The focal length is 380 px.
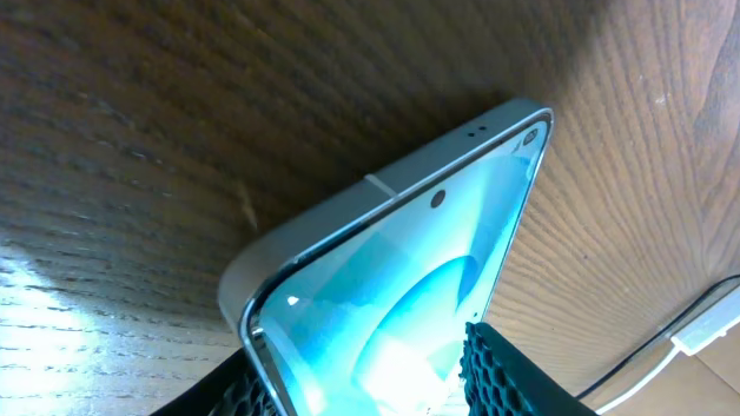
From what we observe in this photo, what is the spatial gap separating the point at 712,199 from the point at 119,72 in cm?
24.4

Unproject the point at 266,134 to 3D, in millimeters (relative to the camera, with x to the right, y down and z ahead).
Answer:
(-16, -11, 60)

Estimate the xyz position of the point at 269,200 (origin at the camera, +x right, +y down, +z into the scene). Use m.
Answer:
(-0.018, -0.001, 0.068)

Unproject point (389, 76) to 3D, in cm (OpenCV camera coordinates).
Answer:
(0.3, -2.2, 6.3)

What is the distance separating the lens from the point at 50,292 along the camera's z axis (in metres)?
0.060

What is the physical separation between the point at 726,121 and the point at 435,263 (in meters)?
0.130

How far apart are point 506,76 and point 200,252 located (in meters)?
0.066

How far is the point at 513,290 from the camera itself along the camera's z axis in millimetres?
146

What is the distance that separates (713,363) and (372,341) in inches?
39.62

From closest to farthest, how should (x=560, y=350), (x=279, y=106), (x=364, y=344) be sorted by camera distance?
1. (x=279, y=106)
2. (x=364, y=344)
3. (x=560, y=350)

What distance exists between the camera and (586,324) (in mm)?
236

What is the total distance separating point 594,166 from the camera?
0.112 m

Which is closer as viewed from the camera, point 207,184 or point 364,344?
point 207,184

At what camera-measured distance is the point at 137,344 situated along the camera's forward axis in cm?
7.6

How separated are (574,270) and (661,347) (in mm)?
478

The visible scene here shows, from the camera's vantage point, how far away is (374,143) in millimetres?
70

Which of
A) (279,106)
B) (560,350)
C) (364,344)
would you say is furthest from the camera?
(560,350)

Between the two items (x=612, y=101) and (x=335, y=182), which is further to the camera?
(x=612, y=101)

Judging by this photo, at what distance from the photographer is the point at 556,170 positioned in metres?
0.105

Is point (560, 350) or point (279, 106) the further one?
point (560, 350)

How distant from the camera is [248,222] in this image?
6.9 cm

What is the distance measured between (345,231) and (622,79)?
0.079 m

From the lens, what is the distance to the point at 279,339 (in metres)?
0.068
